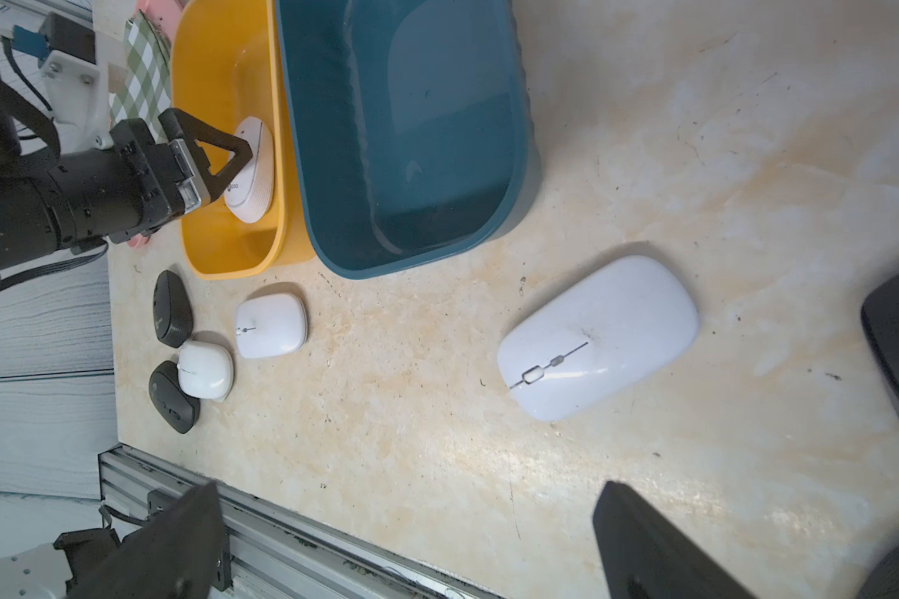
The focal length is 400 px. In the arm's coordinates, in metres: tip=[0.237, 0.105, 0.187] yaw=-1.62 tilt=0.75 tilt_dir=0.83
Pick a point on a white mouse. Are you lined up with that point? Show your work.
White mouse: pixel (617, 325)
Where the gripper would land, going straight down: (576, 359)
Error right in the picture ≈ 0.020 m
Error up in the picture ≈ 0.019 m
Picture right, in the arm's axes = (cos(yaw), sin(yaw)) = (cos(-1.62), sin(-1.62)) = (-0.049, -0.999)
Picture up, in the arm's axes = (-sin(yaw), cos(yaw)) = (0.999, -0.049)
Move = error right × picture right + error up × picture up = 0.020 × (-0.049, -0.999) + 0.019 × (0.999, -0.049) = (0.018, -0.021) m
New position = tip + move = (0.237, 0.105) + (0.018, -0.021) = (0.255, 0.084) m
Length of the move = √(0.018² + (-0.021)²) = 0.028 m
Lined up (within 0.02 m)? 0.028 ≥ 0.02, so no
